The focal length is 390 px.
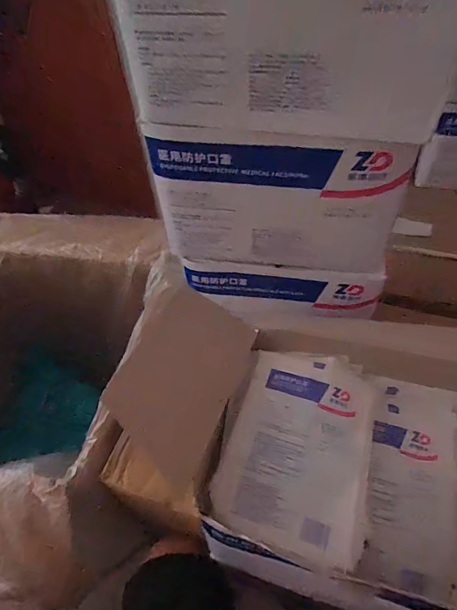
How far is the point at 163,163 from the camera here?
394mm

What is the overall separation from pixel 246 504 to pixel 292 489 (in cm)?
4.4

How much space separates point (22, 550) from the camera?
1.651 feet

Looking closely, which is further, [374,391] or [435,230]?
[435,230]

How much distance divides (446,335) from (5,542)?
2.040 feet

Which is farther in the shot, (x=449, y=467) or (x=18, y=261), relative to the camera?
(x=18, y=261)

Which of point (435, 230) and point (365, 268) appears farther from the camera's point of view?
point (435, 230)

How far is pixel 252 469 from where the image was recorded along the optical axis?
14.47 inches

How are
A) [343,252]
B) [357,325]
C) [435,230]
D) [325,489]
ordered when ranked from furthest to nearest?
[435,230]
[357,325]
[343,252]
[325,489]

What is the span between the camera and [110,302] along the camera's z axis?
2.586ft

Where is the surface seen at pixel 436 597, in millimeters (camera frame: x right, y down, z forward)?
(191, 269, 356)

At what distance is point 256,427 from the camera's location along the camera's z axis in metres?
0.383

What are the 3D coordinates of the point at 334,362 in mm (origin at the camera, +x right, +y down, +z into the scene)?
(112, 61, 410)

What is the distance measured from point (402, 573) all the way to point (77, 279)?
0.712 meters

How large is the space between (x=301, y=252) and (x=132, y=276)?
15.66 inches

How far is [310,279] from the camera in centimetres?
48.8

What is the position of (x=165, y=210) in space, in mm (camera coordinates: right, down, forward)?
(-73, -110, 451)

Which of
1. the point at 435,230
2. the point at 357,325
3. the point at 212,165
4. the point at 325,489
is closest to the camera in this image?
the point at 325,489

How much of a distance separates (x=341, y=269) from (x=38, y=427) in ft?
2.788

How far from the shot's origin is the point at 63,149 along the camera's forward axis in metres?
1.216

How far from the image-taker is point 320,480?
1.158ft

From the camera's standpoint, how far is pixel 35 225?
0.896 meters

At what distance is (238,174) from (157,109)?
95 mm
